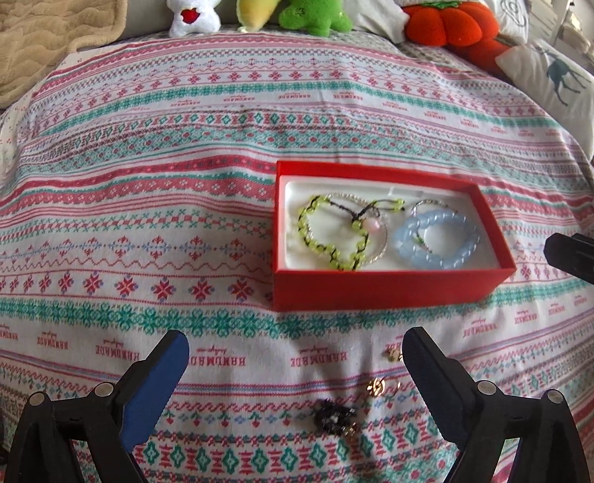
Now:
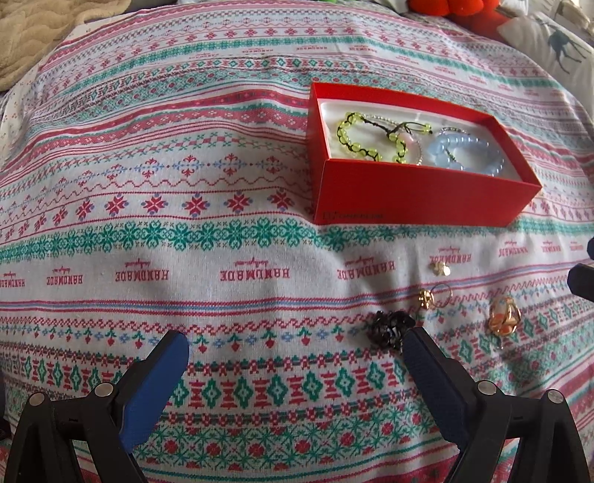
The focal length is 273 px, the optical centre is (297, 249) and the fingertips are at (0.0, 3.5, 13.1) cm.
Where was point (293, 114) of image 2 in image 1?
[265, 183]
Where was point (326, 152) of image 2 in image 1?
[278, 257]
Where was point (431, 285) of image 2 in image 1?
[384, 372]
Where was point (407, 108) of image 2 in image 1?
[380, 182]
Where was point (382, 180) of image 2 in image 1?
[334, 284]
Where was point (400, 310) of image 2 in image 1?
[346, 401]
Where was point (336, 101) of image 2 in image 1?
[303, 180]
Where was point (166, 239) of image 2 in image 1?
[136, 323]
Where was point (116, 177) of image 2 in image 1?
[92, 252]
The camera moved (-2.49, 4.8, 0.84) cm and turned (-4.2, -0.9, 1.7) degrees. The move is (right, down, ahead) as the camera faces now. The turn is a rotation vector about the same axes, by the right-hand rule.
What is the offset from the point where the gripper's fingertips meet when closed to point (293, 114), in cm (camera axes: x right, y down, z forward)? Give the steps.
In image 1: (265, 183)
Lens distortion: too large to triangulate
Estimated depth ≈ 23.3 cm
Right of the camera ≈ -0.3 cm
Down from the camera ≈ -12.6 cm
Offset = (right, down, depth) − fingertips = (-0.3, -12.6, 23.3) − (0.0, 3.5, 13.1) = (-0.3, -16.1, 10.2) cm
Is that point where the fingertips would close? no
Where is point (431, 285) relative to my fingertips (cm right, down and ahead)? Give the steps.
In image 1: (384, 372)
Lens distortion: too large to triangulate
Estimated depth ≈ 16.6 cm
Right of the camera ≈ 9.0 cm
Down from the camera ≈ 2.4 cm
Offset = (right, down, depth) − fingertips = (9.0, 2.4, 16.6) − (0.0, 3.5, 13.1) = (9.0, -1.1, 3.5) cm
Is that point where the fingertips would close? no
